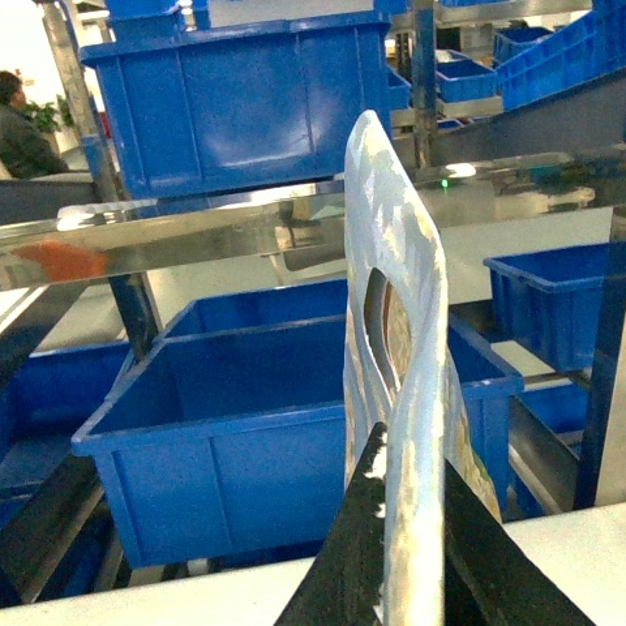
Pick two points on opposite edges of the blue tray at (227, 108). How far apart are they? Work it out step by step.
Physical size ≈ 31.8 cm
Edges: (111, 123), (386, 88)
Size in the image = √((386 − 111)² + (123 − 88)²) = 277 px
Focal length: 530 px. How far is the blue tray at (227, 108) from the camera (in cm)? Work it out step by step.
Depth = focal length × physical size / size in the image = 530 × 31.8 / 277 = 60.8 cm
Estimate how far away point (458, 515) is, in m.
0.073
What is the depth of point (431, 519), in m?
0.071
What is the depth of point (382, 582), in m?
0.066
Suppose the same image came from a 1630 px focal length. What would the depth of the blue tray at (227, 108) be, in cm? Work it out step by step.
Depth = focal length × physical size / size in the image = 1630 × 31.8 / 277 = 187.1 cm
